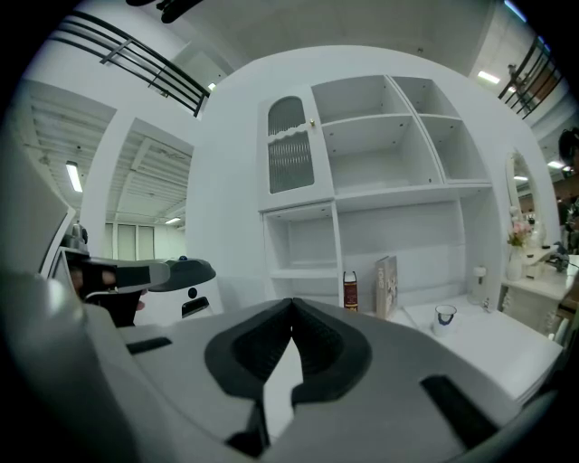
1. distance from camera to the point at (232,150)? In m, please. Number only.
1.028
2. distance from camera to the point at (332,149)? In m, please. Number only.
0.641
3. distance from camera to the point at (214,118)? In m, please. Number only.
1.253
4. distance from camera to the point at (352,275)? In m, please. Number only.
0.480
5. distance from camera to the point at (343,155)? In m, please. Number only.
0.685
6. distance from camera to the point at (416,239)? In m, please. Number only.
0.541
